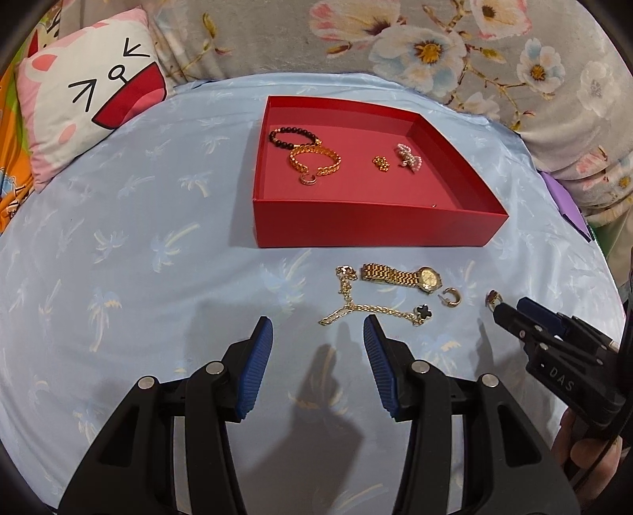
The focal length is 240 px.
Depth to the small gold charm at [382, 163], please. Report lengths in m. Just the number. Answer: 0.282
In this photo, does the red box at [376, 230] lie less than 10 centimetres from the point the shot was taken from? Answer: no
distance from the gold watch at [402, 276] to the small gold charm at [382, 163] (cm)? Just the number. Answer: 16.4
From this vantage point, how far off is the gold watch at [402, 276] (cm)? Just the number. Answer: 18.6
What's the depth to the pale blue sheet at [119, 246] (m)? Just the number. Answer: 0.170
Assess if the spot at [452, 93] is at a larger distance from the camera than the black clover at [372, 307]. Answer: yes
